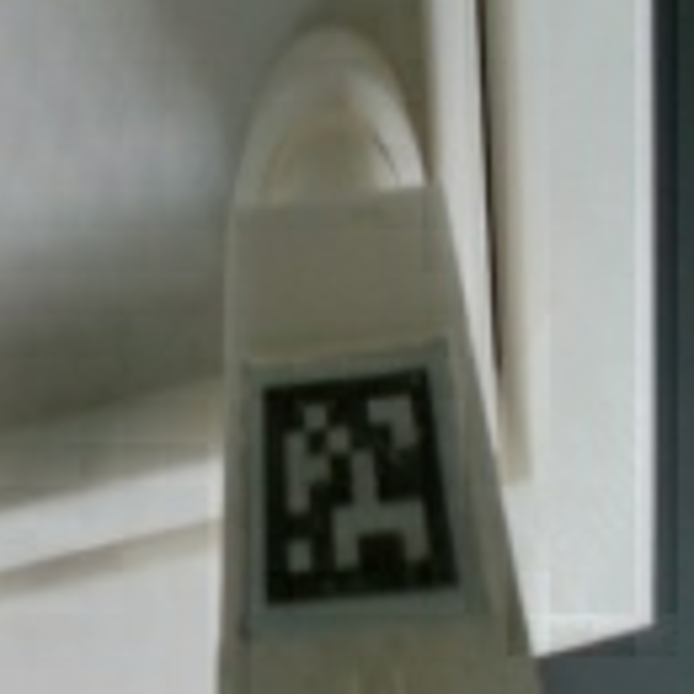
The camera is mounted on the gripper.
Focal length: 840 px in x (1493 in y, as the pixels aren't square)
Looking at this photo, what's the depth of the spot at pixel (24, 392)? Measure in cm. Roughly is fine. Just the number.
17
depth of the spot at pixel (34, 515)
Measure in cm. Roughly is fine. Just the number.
15
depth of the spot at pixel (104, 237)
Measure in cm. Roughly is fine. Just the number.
16
